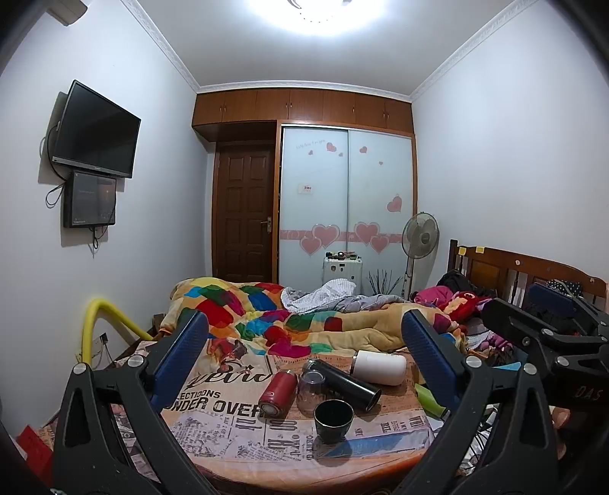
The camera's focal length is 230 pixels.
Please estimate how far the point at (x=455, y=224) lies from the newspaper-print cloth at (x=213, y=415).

Measured in 3D, the distance from the point at (x=455, y=224) to the newspaper-print cloth at (x=213, y=415) is 205.4 cm.

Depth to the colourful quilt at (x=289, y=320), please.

In camera coordinates, the colourful quilt at (x=289, y=320) has a depth of 107.1 cm.

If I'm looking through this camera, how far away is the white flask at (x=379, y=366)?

The distance from the camera to the white flask at (x=379, y=366) is 50.0 cm.

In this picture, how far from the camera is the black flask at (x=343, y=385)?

The photo places the black flask at (x=343, y=385) at a depth of 46.2 cm.

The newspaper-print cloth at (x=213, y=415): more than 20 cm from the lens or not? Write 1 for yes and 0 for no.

1

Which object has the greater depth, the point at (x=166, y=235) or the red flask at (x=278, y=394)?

When the point at (x=166, y=235) and the red flask at (x=278, y=394) are compared by camera distance, the farther is the point at (x=166, y=235).

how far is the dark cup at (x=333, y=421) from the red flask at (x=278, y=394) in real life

A string stretched from the red flask at (x=278, y=394) to the dark cup at (x=333, y=421) would measure 13.2 cm.

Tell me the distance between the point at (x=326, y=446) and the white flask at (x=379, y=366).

The white flask at (x=379, y=366) lies at a distance from the point at (x=326, y=446) of about 23.9 cm.

